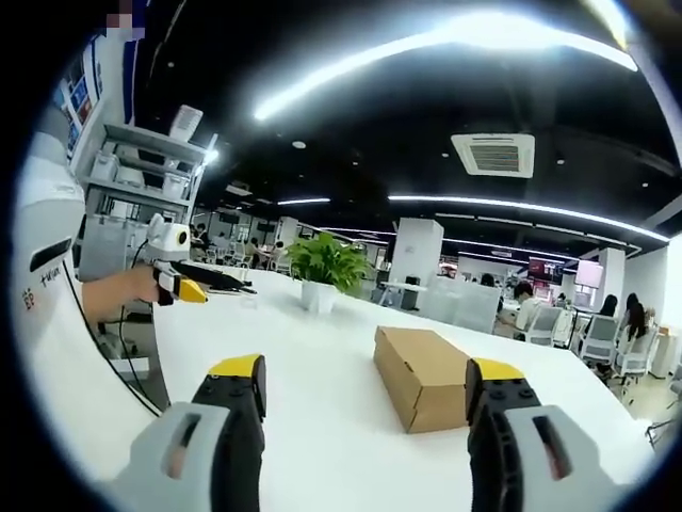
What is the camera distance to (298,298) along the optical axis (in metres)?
1.096

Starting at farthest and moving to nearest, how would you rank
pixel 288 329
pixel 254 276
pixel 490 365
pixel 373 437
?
pixel 254 276
pixel 288 329
pixel 373 437
pixel 490 365

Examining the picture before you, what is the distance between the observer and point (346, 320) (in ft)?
2.893

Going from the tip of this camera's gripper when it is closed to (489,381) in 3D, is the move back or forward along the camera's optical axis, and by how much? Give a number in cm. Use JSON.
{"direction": "back", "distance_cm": 5.1}

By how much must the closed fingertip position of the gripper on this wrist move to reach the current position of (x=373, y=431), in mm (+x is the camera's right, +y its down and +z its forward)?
(11, 196, 131)

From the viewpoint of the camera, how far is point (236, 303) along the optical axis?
736mm

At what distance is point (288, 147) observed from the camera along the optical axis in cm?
314.9

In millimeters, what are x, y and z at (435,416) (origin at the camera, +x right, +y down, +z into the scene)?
(112, 229, 256)

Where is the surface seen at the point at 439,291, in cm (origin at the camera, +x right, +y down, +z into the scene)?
(47.7, 18.6, 125.1)

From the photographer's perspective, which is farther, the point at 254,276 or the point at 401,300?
the point at 401,300

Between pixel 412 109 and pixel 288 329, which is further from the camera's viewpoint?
pixel 412 109

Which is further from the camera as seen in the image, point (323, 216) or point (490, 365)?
point (323, 216)

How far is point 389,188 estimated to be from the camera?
13.373 feet

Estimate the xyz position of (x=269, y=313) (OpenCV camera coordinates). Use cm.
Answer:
(-32.0, 19.0, 74.5)

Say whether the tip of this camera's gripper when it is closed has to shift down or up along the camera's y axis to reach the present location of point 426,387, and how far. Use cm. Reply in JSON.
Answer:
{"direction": "down", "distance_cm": 11.4}

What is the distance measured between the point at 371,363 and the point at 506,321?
2599 mm

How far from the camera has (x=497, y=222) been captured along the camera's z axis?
443.4 centimetres

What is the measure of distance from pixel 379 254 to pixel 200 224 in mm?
4792

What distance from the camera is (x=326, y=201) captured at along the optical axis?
5187 millimetres

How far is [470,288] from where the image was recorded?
115.8 cm

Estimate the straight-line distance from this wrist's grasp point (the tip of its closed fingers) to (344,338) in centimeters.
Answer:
57.2

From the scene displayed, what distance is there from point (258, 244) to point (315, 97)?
4.139 metres

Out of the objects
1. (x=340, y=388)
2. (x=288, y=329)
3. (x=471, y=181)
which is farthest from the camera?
(x=471, y=181)

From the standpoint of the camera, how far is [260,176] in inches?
171.37

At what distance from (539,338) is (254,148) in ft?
16.365

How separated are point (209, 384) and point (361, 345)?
0.600 m

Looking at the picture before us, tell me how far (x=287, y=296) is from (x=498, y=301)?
1.126m
